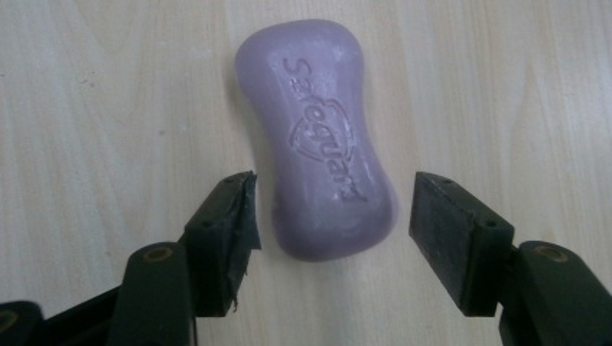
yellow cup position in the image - no yellow cup visible
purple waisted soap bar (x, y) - (318, 136)
